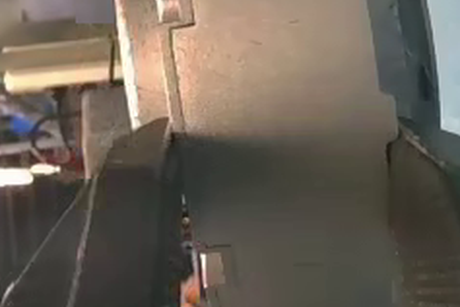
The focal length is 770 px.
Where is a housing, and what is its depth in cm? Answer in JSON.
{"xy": [259, 55], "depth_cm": 9.2}
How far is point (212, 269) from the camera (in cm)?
9.7
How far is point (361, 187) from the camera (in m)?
0.09
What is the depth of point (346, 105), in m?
0.09
